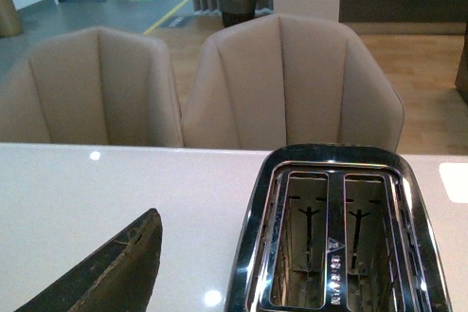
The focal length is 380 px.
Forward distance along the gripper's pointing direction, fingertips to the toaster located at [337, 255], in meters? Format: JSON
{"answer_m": 0.128}
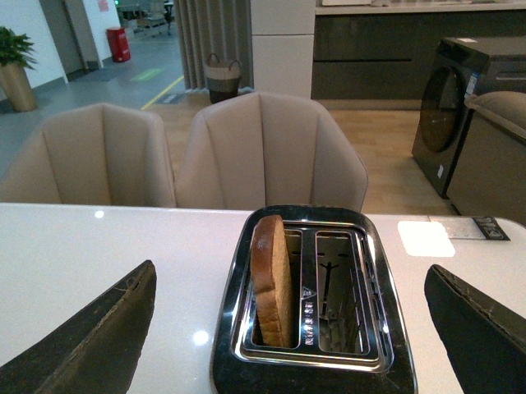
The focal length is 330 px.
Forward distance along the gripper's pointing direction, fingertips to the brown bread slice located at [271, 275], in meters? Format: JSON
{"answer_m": 0.128}
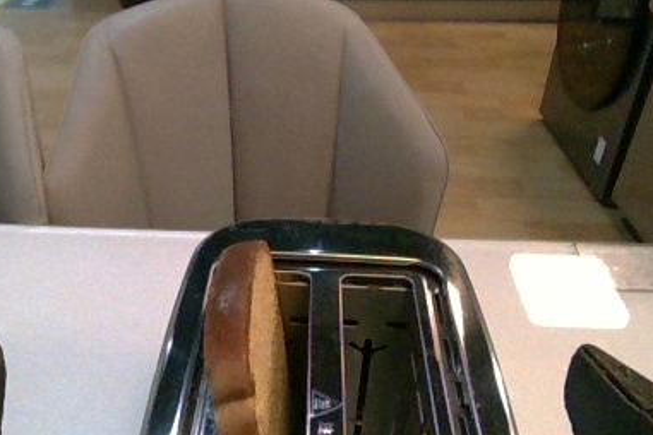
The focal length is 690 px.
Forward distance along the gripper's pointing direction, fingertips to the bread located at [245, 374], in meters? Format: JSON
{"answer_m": 0.126}
